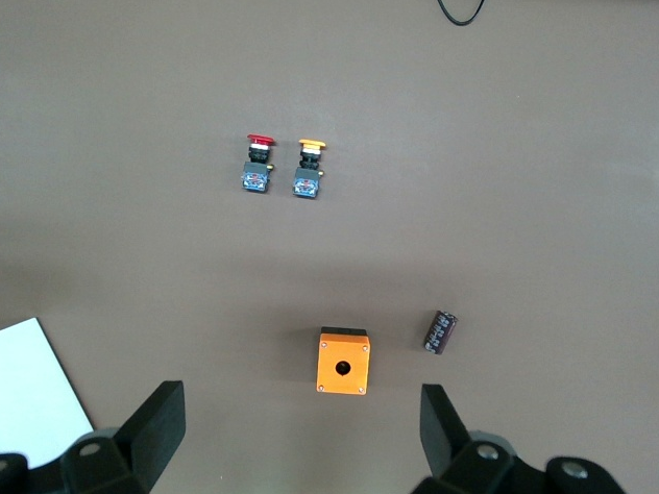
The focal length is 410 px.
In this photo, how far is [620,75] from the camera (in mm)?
574

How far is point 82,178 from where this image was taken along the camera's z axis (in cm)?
60.5

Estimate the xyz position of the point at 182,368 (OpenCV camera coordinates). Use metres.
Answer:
(-0.235, 0.195, 0.645)

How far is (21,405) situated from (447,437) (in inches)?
25.81

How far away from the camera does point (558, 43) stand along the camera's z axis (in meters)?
0.569

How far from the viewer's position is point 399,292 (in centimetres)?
62.3

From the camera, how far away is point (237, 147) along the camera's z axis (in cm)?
59.6

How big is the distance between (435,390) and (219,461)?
2.135 feet

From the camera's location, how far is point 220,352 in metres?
0.641

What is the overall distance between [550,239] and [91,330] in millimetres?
729

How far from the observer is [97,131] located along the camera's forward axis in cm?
59.5

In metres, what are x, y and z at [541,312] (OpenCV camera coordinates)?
(0.332, 0.102, 0.625)

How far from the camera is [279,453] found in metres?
0.665

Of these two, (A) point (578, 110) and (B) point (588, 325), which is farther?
(B) point (588, 325)

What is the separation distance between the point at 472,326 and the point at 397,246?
17.6cm

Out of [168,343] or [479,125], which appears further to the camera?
[168,343]

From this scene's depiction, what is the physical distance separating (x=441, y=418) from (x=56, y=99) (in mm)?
692

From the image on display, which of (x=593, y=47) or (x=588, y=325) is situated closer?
(x=593, y=47)

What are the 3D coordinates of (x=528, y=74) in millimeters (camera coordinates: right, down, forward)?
(286, -249, 575)

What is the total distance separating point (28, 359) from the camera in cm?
58.9

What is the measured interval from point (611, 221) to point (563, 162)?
12.0 centimetres
